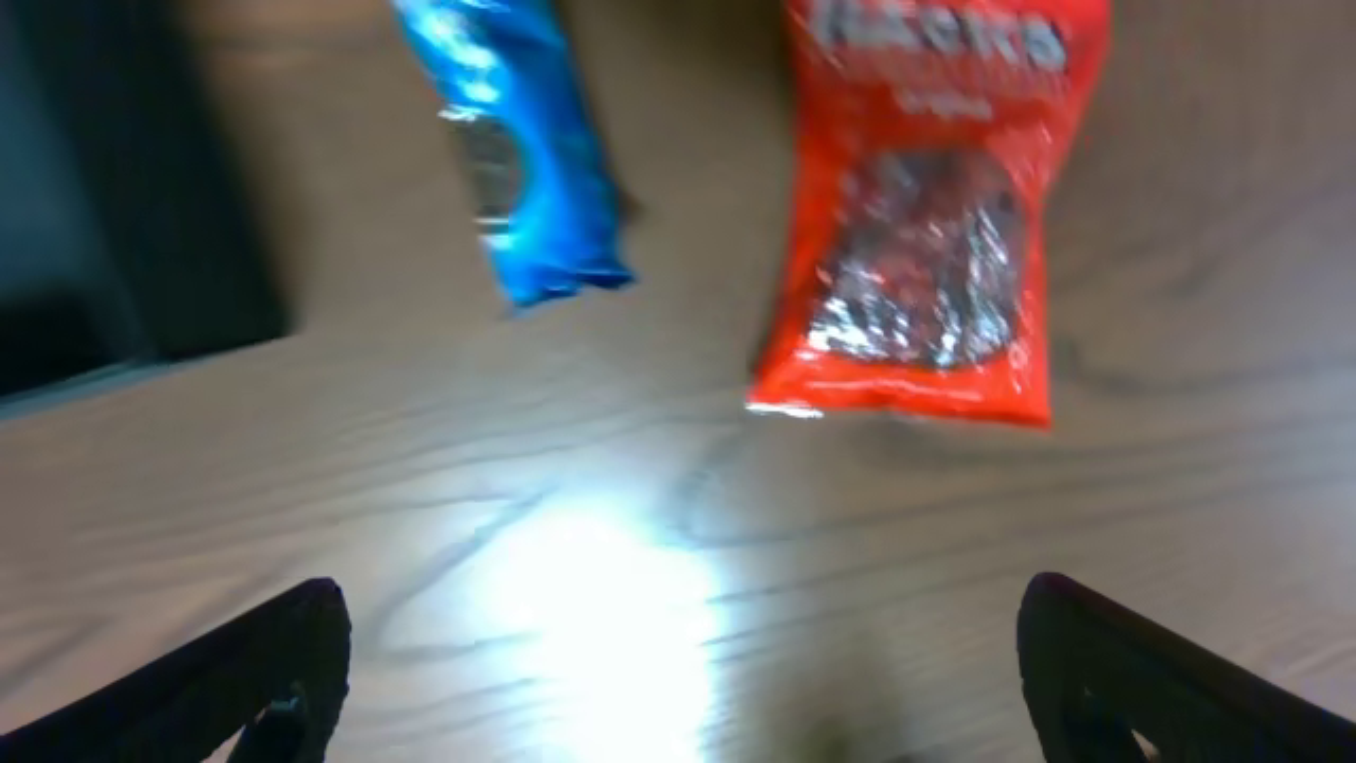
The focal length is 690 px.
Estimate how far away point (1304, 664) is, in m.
0.298
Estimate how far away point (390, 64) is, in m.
0.247
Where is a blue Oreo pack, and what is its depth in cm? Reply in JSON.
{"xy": [492, 49], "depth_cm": 20.7}
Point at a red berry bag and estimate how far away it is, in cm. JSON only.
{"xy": [943, 85], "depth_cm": 22.4}
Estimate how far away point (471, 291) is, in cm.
26.2
